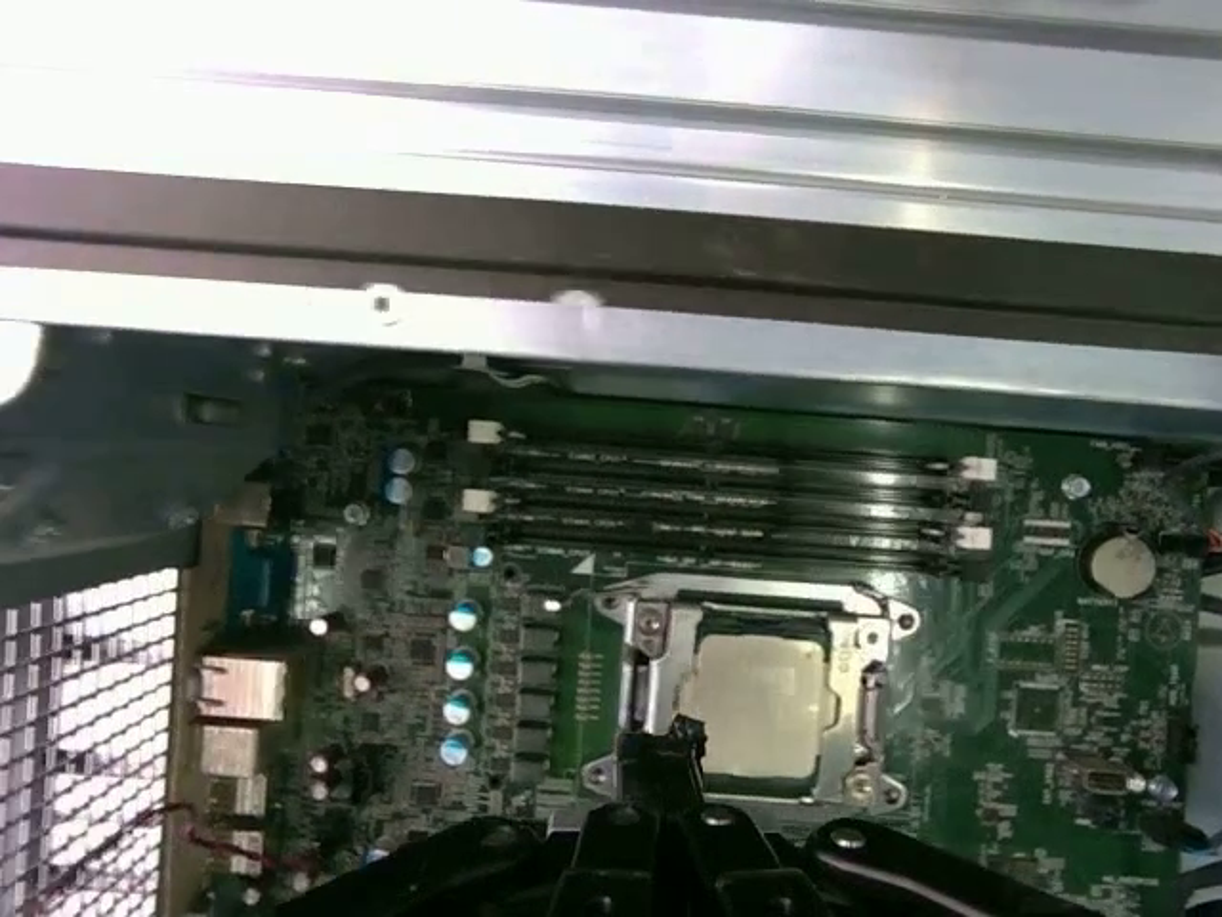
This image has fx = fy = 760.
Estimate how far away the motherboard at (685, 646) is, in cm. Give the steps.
Physical size ≈ 30.6 cm
Edges: (215, 642), (1191, 651)
Apparent size = √((1191 − 215)² + (651 − 642)²) = 976 px
Distance = focal length × physical size ÷ apparent size = 760 × 30.6 ÷ 976 = 23.8 cm
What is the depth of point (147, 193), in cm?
8.9
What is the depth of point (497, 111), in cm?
25.5
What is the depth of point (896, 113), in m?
0.257
